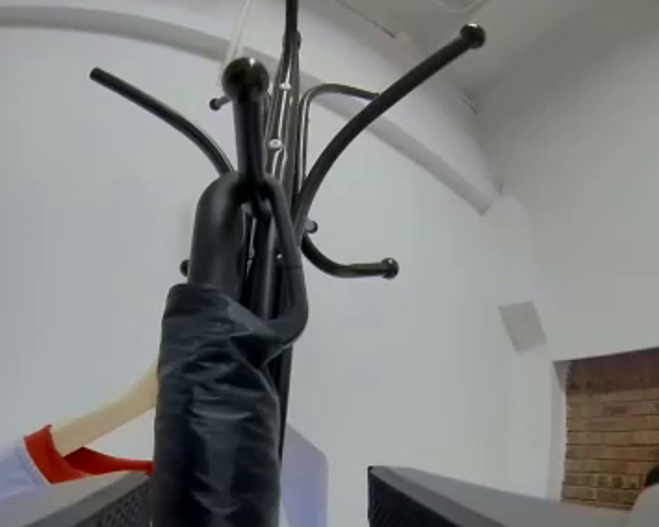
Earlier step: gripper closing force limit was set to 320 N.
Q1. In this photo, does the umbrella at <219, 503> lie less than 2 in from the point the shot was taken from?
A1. No.

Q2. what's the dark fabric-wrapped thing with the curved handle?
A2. It's a folded umbrella hanging by its handle.

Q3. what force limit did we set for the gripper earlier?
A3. The gripper closing force limit was set to 320 N.

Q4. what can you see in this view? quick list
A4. A black coat stand, a folded black umbrella, a wooden hanger with a white and red garment, white walls, a patch of brick wall and the gripper jaws.

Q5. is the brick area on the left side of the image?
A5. No, it's on the right.

